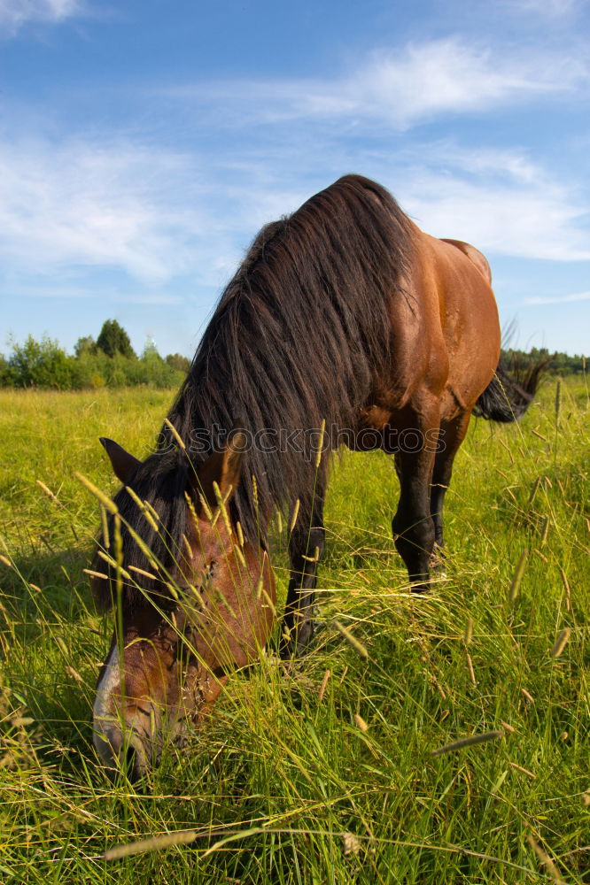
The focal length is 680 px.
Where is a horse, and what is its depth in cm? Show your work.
Pixel: (270, 444)
Edge pixels: (97, 750), (430, 236)
Apparent span = √((430 - 97)² + (750 - 236)²) = 612 px
True span ≈ 150.0 cm
Depth = focal length × true span / apparent span = 680 × 150.0 / 612 = 166.7 cm
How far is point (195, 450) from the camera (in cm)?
146.3
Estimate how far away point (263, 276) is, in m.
1.744
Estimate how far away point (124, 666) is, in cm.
130.6
